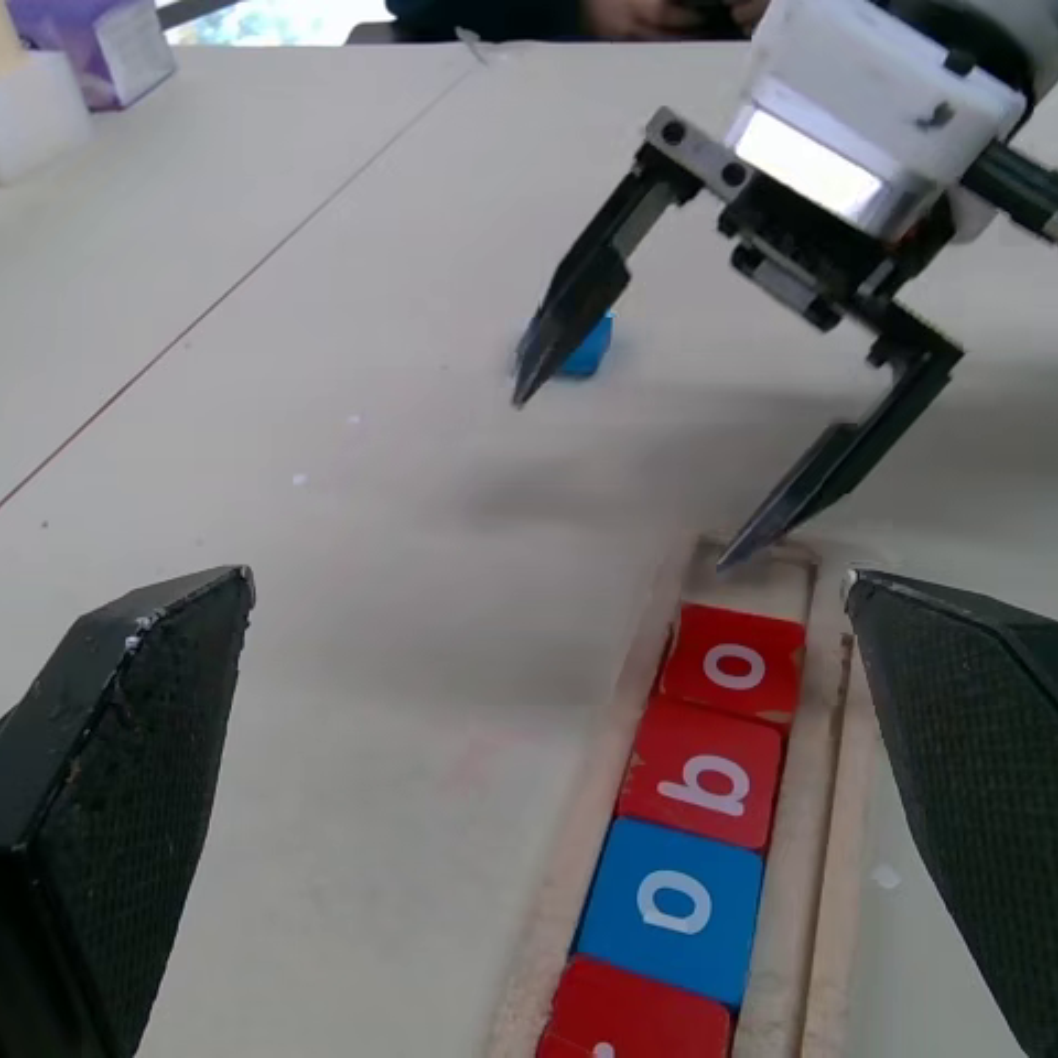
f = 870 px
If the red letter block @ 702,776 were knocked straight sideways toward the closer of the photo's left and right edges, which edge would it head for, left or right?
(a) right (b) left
a
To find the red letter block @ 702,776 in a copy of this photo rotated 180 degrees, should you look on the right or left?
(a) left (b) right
a
